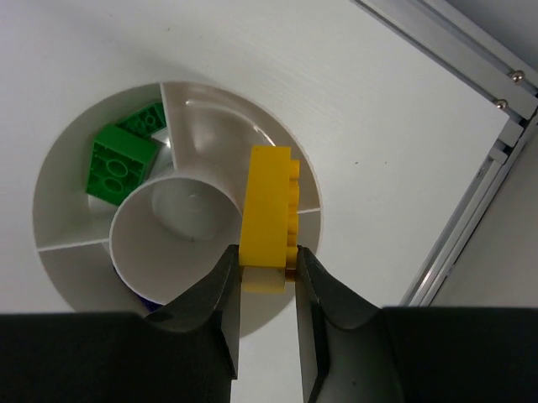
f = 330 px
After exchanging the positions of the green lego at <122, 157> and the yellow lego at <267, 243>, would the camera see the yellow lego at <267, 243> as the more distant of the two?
Yes.

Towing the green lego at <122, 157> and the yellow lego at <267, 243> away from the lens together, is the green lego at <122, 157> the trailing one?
No.

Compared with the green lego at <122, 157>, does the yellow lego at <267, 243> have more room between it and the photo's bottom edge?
No.

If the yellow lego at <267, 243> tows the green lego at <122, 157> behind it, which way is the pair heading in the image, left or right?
Right.

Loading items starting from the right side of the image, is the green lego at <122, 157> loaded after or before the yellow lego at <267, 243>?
After.

